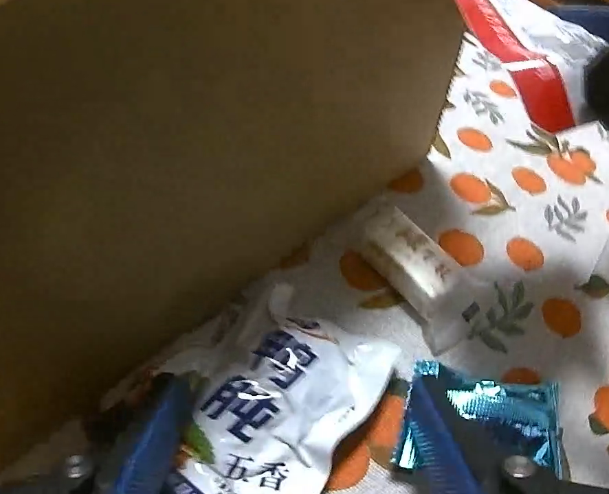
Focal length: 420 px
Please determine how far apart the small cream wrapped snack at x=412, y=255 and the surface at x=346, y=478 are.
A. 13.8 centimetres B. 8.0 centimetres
B
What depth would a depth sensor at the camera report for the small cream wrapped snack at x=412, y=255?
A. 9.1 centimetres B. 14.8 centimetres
B
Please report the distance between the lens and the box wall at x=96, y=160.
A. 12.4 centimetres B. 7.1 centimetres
B
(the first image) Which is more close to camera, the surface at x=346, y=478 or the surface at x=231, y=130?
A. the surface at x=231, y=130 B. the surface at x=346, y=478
A
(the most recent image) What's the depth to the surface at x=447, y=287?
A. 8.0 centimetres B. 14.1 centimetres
B
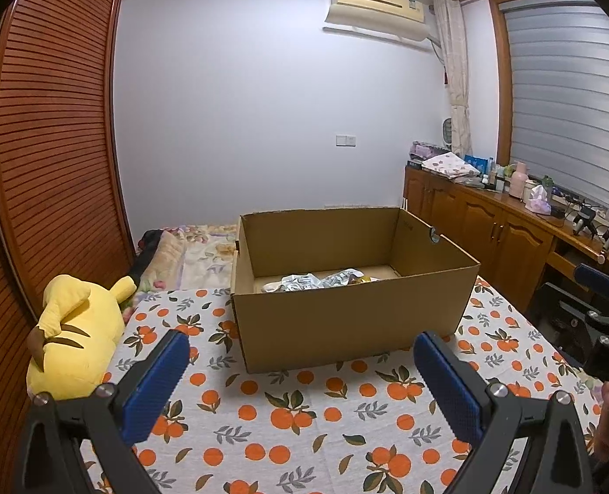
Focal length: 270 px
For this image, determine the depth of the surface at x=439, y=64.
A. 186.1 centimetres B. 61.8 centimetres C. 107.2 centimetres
A
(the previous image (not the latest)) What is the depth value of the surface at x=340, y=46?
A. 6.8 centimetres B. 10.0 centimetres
B
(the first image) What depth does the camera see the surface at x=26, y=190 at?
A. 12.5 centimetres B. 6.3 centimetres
B
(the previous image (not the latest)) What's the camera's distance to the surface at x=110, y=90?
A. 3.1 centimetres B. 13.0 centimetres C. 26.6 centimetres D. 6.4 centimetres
D
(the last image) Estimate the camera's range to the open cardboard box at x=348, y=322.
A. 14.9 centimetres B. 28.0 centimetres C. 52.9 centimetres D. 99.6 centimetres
B
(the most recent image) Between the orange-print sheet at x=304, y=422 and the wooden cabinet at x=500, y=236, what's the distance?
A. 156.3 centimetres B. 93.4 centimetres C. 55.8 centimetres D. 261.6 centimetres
A
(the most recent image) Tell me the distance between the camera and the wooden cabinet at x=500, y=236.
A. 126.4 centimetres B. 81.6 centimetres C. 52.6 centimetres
A
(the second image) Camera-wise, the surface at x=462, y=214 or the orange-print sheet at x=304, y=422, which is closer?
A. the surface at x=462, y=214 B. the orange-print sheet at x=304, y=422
B
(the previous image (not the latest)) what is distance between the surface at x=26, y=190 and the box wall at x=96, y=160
1.4 centimetres.
